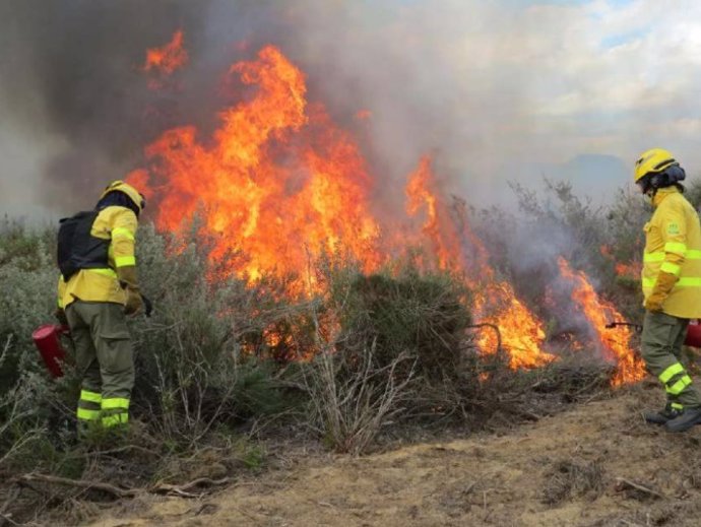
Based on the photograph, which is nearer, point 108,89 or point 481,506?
point 481,506

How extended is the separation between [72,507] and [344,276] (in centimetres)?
305

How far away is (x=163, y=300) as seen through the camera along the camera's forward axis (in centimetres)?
564

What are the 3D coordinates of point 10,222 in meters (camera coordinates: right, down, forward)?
(-6.84, -0.82, 12.95)

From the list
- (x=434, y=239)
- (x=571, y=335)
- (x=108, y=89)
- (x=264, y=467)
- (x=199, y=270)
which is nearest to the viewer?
(x=264, y=467)

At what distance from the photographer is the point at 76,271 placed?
16.1 ft

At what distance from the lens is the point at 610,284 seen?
909cm

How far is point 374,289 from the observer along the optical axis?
5.71 m

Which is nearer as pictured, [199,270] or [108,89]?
[199,270]

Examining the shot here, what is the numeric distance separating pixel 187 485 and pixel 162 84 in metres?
9.62

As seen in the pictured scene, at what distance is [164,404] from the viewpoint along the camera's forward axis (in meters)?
4.68

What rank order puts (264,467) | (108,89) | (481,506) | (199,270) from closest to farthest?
(481,506)
(264,467)
(199,270)
(108,89)

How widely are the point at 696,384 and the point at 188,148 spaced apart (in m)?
8.26

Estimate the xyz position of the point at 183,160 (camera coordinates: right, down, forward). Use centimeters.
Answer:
(-280, -172, 1079)

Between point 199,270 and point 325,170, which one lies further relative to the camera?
point 325,170

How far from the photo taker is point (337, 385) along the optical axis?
5.45 m

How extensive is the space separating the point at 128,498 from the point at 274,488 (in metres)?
0.90

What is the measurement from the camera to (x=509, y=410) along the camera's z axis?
571cm

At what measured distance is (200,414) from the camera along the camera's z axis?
16.5 ft

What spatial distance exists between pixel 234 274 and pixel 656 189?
4.05 meters

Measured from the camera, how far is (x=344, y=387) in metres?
5.43

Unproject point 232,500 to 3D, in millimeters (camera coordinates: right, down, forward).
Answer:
(-708, 1416, 3852)

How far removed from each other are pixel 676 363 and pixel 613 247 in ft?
19.2
